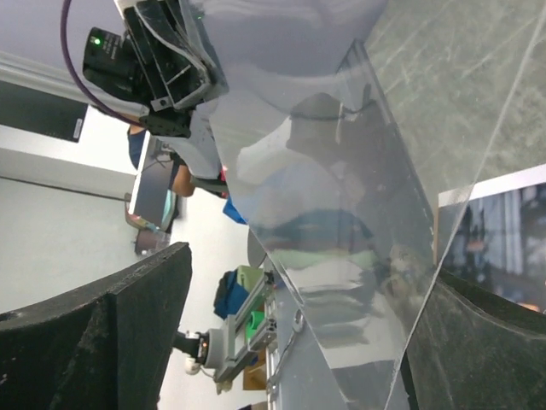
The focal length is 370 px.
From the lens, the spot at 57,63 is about 80.1 cm away.
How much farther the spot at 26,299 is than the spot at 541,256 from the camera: 256.9 cm.
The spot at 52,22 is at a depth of 73.3 cm.
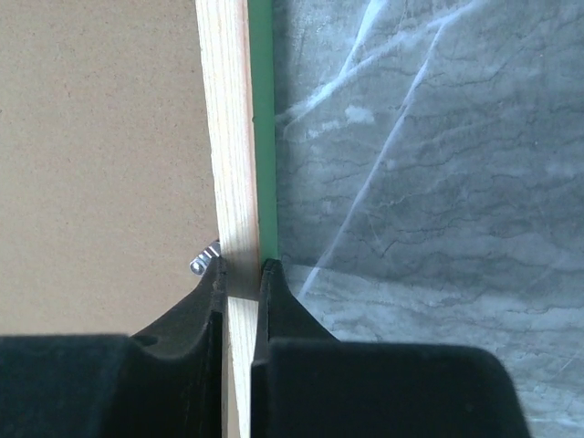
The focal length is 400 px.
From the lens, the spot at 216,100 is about 11.9 cm away.
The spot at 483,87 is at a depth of 11.2 cm.
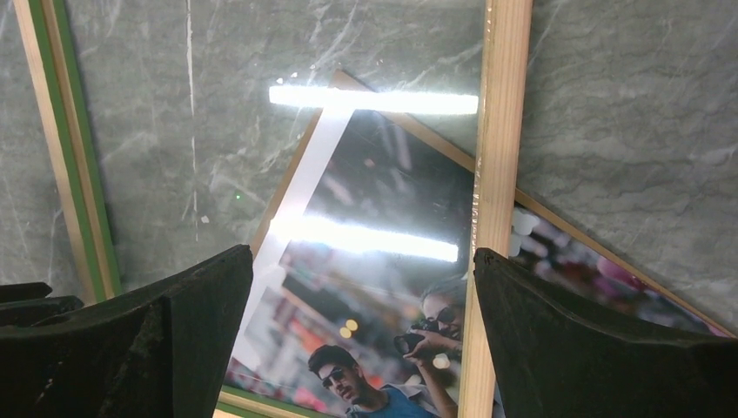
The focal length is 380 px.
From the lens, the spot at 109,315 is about 7.8 cm away.
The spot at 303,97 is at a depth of 23.1 cm.
